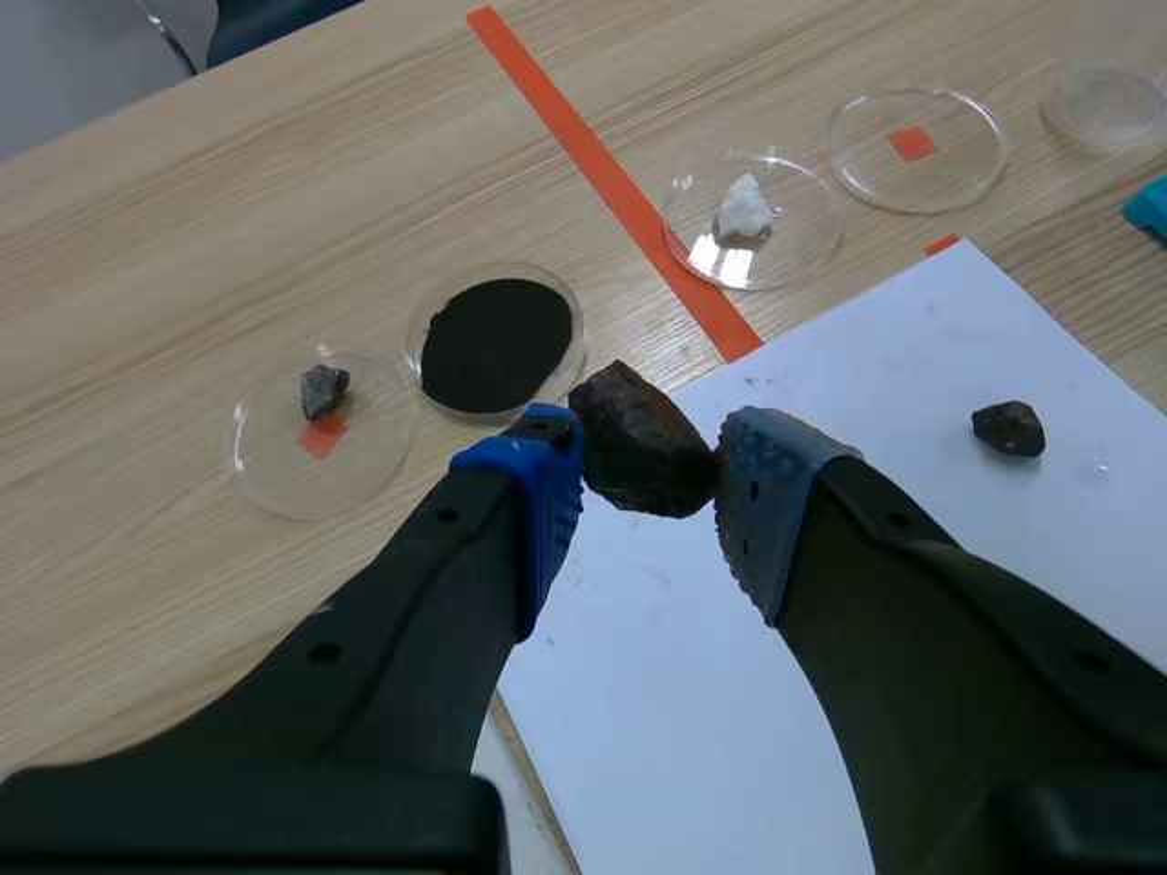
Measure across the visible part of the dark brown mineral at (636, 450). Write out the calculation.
True span: about 3.6 cm
Opposite edges: (582, 385), (690, 514)
Apparent span = sqrt((690 - 582)^2 + (514 - 385)^2) = 168 px
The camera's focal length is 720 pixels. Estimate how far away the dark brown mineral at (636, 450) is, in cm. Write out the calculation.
Distance from the camera = focal length * true span / apparent span = 720 * 3.6 / 168 = 15.4 cm
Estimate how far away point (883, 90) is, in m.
0.406
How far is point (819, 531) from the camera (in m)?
0.114
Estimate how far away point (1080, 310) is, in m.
0.330
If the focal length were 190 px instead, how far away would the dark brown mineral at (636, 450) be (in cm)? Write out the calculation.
Distance from the camera = focal length * true span / apparent span = 190 * 3.6 / 168 = 4.1 cm
